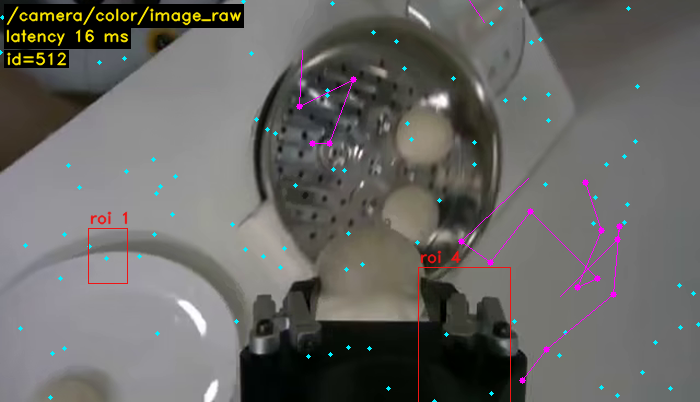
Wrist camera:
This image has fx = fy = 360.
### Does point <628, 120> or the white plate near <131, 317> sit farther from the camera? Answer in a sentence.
Comparing point <628, 120> with the white plate near <131, 317>, the object at greater depth is point <628, 120>.

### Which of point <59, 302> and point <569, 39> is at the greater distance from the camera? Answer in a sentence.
Ranking point <59, 302> and point <569, 39> by depth, the farther comes out as point <569, 39>.

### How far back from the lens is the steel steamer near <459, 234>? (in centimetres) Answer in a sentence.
From the lens, the steel steamer near <459, 234> is about 45.8 centimeters away.

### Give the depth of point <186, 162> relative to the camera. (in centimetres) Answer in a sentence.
Looking through the camera, point <186, 162> is about 50.3 centimeters away.

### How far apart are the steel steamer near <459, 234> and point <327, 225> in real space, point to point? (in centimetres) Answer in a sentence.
Measured in 3D, the distance from the steel steamer near <459, 234> to point <327, 225> is 16.7 centimeters.

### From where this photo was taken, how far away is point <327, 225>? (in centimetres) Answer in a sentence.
Measured from the camera, point <327, 225> is 43.9 centimeters away.

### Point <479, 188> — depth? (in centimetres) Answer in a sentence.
In this image, the depth of point <479, 188> is roughly 46.7 centimeters.

